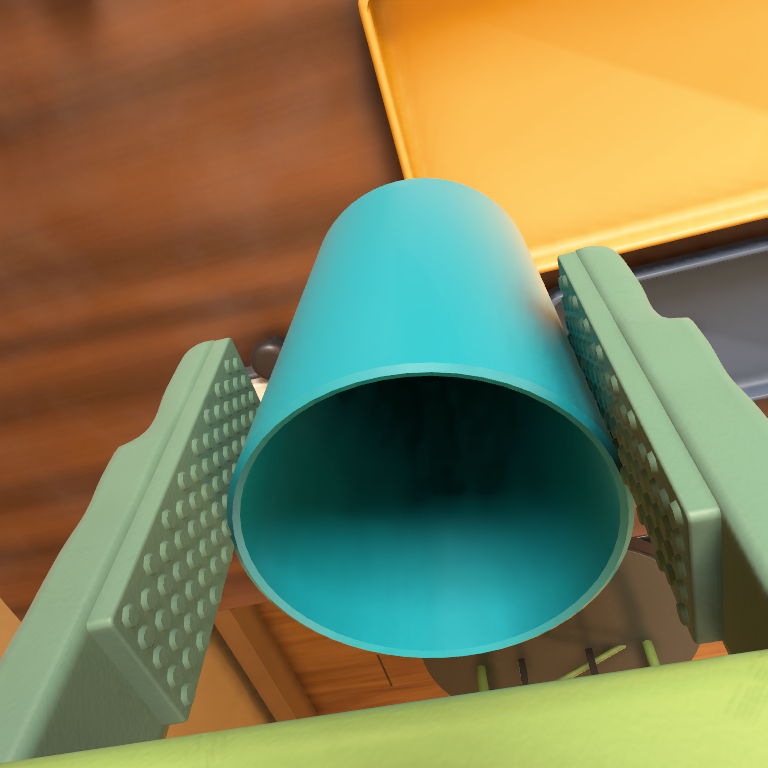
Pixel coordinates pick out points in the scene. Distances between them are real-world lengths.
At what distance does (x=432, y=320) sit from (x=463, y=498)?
0.225 feet

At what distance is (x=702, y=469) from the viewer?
0.074 m

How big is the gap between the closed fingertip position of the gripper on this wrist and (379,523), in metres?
0.046

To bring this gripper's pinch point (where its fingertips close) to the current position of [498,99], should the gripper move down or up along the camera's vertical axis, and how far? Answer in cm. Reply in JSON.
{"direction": "up", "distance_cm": 11.2}

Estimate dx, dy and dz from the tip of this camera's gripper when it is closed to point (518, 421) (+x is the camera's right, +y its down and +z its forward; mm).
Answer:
(30, 21, 27)

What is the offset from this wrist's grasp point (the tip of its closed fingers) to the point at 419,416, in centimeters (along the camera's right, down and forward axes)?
(0.6, 2.1, 4.9)

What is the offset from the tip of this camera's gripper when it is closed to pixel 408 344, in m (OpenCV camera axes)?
(0.000, 0.006, -0.043)

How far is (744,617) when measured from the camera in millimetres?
70

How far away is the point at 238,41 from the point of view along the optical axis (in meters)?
0.294

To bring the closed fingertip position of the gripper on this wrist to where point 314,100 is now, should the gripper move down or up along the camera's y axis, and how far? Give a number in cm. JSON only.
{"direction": "up", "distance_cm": 11.4}

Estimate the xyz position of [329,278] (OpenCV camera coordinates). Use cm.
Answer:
(-1.1, -2.2, 14.2)

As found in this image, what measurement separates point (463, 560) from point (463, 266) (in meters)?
0.064

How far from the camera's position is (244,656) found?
151.9cm

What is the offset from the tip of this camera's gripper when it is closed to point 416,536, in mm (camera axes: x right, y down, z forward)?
(4, 47, 12)

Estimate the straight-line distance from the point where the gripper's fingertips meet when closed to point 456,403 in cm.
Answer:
5.6

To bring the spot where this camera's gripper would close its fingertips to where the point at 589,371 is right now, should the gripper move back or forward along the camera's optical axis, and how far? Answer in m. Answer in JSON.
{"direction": "back", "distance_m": 0.031}

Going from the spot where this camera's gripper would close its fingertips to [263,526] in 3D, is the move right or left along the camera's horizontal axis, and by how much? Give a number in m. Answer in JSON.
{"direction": "left", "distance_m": 0.026}

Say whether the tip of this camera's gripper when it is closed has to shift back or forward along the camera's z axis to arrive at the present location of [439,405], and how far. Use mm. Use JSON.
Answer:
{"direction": "forward", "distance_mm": 52}

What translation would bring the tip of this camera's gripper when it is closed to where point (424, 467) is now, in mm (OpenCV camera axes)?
(7, 33, 31)

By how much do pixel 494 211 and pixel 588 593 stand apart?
0.315ft
